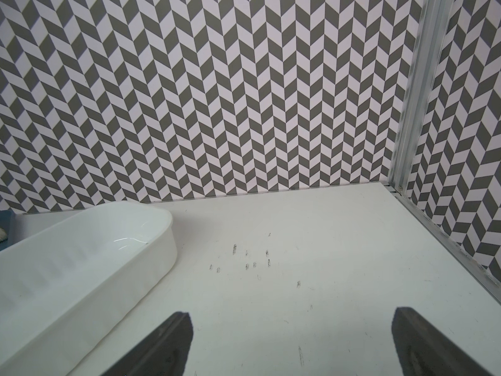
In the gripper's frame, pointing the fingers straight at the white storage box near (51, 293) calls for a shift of 29 centimeters left and 14 centimeters down.
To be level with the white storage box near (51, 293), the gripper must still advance 13 centimeters.
